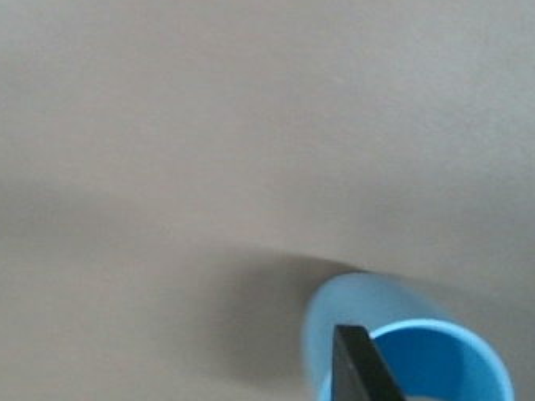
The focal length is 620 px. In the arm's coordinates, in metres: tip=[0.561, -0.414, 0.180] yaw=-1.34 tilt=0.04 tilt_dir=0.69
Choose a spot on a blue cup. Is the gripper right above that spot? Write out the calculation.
Blue cup: pixel (436, 358)
Spot straight below the gripper: (177, 226)
Gap right in the picture: about 0.124 m
Gap up in the picture: about -0.056 m
Picture right, in the arm's axes = (cos(yaw), sin(yaw)) = (cos(-1.34), sin(-1.34)) = (0.229, -0.973)
Picture up, in the arm's axes = (-sin(yaw), cos(yaw)) = (0.973, 0.229)
Move = gap right * picture right + gap up * picture up = 0.124 * (0.229, -0.973) + (-0.056) * (0.973, 0.229) = (-0.026, -0.133) m
New position = tip + move = (0.561, -0.414) + (-0.026, -0.133) = (0.535, -0.547) m
Distance to move = sqrt((-0.026)^2 + (-0.133)^2) = 0.136 m
Lined up (within 0.02 m)? 0.136 >= 0.02, so no
